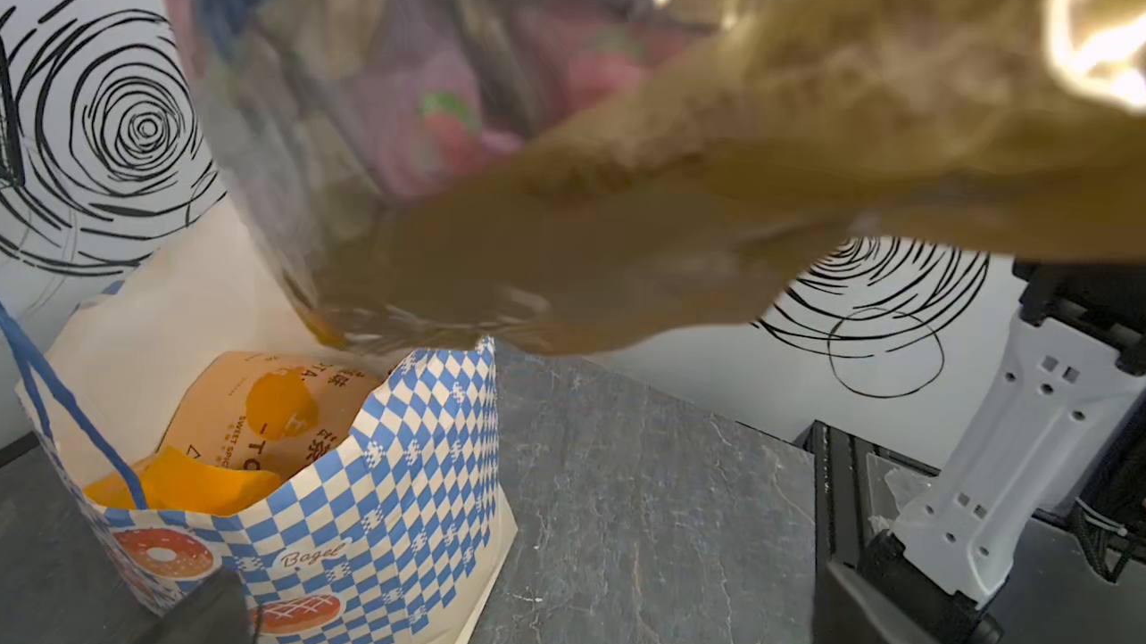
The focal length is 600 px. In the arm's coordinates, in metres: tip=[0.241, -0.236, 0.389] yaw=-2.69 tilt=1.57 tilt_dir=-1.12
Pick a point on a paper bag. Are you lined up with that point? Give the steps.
Paper bag: pixel (388, 496)
Spot straight below the gripper: below the image
Gap right in the image: about -0.049 m
Gap up in the image: about 0.169 m
Image right, in the arm's axes = (cos(yaw), sin(yaw)) = (cos(-2.69), sin(-2.69)) = (-0.900, -0.436)
Image up, in the arm's axes = (-sin(yaw), cos(yaw)) = (0.436, -0.900)
Move = gap right * image right + gap up * image up = -0.049 * (-0.900, -0.436) + 0.169 * (0.436, -0.900) = (0.118, -0.131) m
Goal = tip + move = (0.241, -0.236) + (0.118, -0.131) = (0.359, -0.367) m
Distance to move = sqrt(0.118^2 + (-0.131)^2) = 0.176 m
Lined up (within 0.02 m)? 0.176 >= 0.02, so no
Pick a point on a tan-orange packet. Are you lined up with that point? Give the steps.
Tan-orange packet: pixel (277, 414)
Spot straight below the gripper: below the image
Gap right in the image: about -0.158 m
Gap up in the image: about 0.306 m
Image right, in the arm's axes = (cos(yaw), sin(yaw)) = (cos(-2.69), sin(-2.69)) = (-0.900, -0.436)
Image up, in the arm's axes = (-sin(yaw), cos(yaw)) = (0.436, -0.900)
Move = gap right * image right + gap up * image up = -0.158 * (-0.900, -0.436) + 0.306 * (0.436, -0.900) = (0.276, -0.207) m
Goal = tip + move = (0.241, -0.236) + (0.276, -0.207) = (0.517, -0.443) m
Distance to move = sqrt(0.276^2 + (-0.207)^2) = 0.345 m
Lined up (within 0.02 m)? 0.345 >= 0.02, so no
